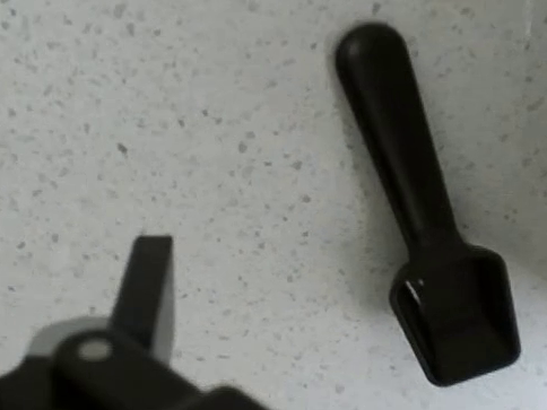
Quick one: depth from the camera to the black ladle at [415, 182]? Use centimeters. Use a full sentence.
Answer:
The estimated depth of the black ladle at [415, 182] from the camera is 29.7 centimeters.
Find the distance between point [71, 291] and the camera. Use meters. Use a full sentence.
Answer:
From the lens, point [71, 291] is about 0.323 meters away.
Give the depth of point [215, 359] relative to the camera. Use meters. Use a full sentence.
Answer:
Point [215, 359] is at a depth of 0.351 meters.
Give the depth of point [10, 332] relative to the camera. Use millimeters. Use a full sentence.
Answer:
Looking through the camera, point [10, 332] is about 330 millimeters away.
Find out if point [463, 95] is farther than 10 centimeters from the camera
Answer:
Yes
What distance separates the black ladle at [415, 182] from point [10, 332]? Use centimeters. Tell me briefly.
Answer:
Straight-line distance, the black ladle at [415, 182] to point [10, 332]: 17.0 centimeters.
